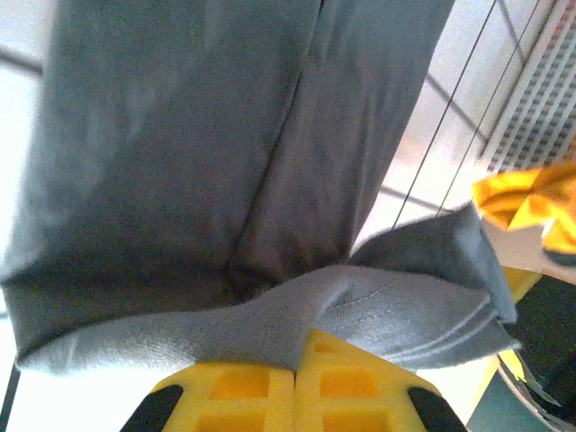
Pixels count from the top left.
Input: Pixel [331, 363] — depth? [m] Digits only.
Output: 0.073
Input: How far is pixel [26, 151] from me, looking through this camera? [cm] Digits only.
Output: 12.9
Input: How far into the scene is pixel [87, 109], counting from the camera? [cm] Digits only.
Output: 13.7
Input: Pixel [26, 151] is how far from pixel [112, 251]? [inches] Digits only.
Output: 2.2
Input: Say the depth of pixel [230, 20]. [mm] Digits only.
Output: 162
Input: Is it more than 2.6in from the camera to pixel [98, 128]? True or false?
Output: true
